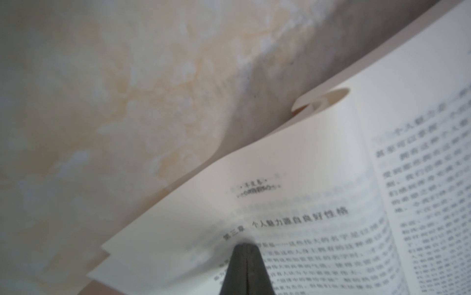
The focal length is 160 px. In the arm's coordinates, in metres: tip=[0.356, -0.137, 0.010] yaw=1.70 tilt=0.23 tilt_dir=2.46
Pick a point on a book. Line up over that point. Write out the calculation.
Book: at (347, 194)
Spot straight below the gripper: (237, 243)
Error right in the picture ≈ 0.041 m
Error up in the picture ≈ 0.041 m
Picture right, in the arm's axes = (cos(yaw), sin(yaw)) = (cos(1.70), sin(1.70)) = (-0.129, 0.992)
Picture up, in the arm's axes = (-sin(yaw), cos(yaw)) = (-0.992, -0.129)
Move = error right × picture right + error up × picture up = 0.041 × (-0.129, 0.992) + 0.041 × (-0.992, -0.129) = (-0.046, 0.035) m
Goal = tip + move = (0.356, -0.137) + (-0.046, 0.035) = (0.310, -0.102) m
Distance to move = √((-0.046)² + 0.035²) = 0.058 m
Lined up to begin with (within 0.02 m)? 0.058 ≥ 0.02, so no
